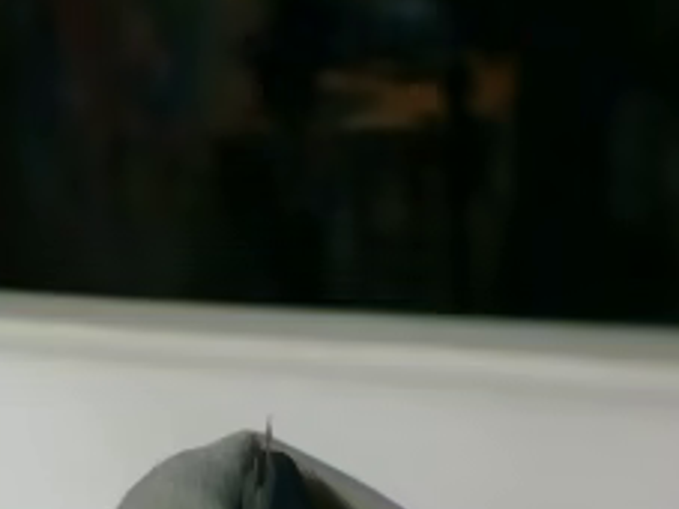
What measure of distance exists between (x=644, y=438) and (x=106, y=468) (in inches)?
15.50

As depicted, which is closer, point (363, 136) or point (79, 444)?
point (363, 136)

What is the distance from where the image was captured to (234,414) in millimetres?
712

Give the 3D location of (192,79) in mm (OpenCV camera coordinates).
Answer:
(-103, -122, 665)

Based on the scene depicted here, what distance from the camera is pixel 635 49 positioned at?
59.4 centimetres

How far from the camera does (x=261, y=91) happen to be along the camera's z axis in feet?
2.156

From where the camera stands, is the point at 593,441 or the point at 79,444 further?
the point at 79,444

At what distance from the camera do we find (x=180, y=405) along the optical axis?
719 millimetres

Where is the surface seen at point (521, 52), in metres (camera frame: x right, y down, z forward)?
(0.112, -0.126, 0.609)

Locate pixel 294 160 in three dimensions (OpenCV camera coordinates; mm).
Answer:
(-32, -66, 672)

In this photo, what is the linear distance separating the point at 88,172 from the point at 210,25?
0.153m

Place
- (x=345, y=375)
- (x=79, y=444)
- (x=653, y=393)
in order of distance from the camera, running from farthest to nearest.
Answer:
(x=79, y=444), (x=345, y=375), (x=653, y=393)

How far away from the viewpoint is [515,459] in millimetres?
672

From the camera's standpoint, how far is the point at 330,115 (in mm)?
653

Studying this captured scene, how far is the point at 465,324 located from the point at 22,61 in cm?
37.1

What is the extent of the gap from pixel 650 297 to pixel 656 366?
0.149 ft

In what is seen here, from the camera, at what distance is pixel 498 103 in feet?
2.049

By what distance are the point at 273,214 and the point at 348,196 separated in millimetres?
57

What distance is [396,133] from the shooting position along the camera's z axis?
647mm

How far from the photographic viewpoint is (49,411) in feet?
2.464

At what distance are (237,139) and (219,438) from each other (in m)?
0.222

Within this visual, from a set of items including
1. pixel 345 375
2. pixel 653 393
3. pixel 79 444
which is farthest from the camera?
pixel 79 444
